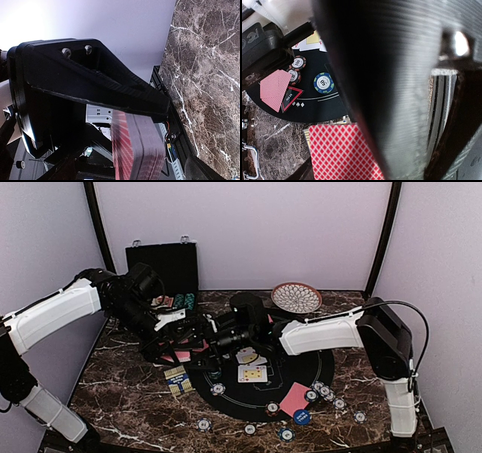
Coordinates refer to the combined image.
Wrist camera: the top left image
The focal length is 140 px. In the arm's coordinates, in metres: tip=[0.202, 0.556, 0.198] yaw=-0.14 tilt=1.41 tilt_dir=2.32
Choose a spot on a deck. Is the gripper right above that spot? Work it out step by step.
Deck: pixel (136, 155)
Where the gripper would land: (130, 165)
Error right in the image ≈ 0.050 m
Error up in the image ≈ 0.019 m
Image right, in the arm's axes = (cos(yaw), sin(yaw)) = (cos(-0.14), sin(-0.14)) = (0.990, -0.140)
Image up, in the arm's axes = (-sin(yaw), cos(yaw)) = (0.140, 0.990)
Move = error right × image right + error up × image up = 0.050 × (0.990, -0.140) + 0.019 × (0.140, 0.990) = (0.052, 0.012) m
New position = tip + move = (0.202, 0.556) + (0.052, 0.012) = (0.254, 0.568) m
Length of the move = √(0.052² + 0.012²) = 0.053 m
Lined up (within 0.02 m)? 0.053 ≥ 0.02, so no
